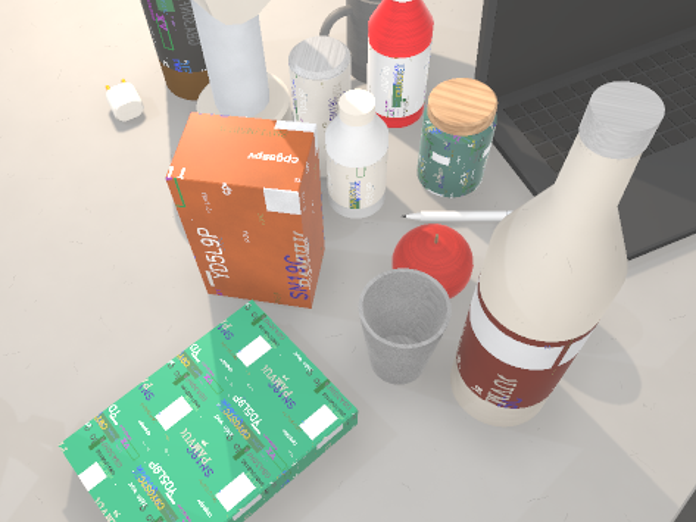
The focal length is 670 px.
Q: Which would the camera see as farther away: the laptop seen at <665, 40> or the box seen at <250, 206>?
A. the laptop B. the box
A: A. the laptop
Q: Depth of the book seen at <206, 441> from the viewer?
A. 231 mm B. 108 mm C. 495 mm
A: C. 495 mm
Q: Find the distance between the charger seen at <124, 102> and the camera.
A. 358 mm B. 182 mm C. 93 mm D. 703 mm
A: D. 703 mm
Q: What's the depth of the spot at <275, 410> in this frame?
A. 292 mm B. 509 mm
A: B. 509 mm
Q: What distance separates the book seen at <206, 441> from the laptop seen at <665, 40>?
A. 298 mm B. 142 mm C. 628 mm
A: C. 628 mm
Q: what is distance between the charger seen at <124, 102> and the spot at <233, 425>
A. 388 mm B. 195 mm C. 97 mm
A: A. 388 mm
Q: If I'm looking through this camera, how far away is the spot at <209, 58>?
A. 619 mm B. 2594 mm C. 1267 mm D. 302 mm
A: A. 619 mm
